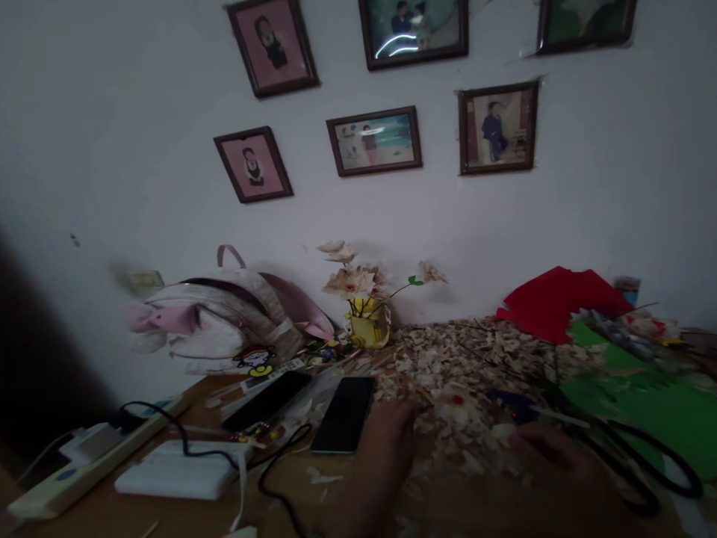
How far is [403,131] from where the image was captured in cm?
49.6

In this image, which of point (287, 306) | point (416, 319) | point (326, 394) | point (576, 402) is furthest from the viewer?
point (287, 306)

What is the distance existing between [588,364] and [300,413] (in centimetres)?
55.7

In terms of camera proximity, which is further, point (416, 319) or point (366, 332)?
point (416, 319)

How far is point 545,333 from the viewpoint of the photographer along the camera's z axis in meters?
0.475

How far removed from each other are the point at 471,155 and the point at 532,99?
16.6cm

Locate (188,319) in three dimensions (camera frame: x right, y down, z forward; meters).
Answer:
(-0.298, 0.122, 0.493)

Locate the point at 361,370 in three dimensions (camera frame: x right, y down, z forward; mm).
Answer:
(11, 301, 533)

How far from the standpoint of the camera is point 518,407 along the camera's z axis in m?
0.291

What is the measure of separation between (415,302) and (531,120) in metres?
0.614

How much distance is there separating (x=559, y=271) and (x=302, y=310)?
28.31 inches

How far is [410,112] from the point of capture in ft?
1.585

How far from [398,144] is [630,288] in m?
0.694

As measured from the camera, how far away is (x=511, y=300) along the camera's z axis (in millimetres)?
534

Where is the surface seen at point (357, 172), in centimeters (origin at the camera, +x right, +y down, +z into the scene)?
(0.1, -30.7, 56.3)

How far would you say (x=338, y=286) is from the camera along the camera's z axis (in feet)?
1.292

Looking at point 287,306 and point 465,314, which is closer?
point 465,314

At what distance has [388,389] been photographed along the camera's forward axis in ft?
1.486

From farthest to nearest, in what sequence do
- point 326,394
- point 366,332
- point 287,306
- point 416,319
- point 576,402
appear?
point 287,306 > point 416,319 > point 366,332 > point 326,394 > point 576,402

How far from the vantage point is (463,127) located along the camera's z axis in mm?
454

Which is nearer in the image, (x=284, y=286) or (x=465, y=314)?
(x=465, y=314)

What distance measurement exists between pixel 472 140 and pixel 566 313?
23.21 inches

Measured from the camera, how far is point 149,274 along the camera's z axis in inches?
35.95
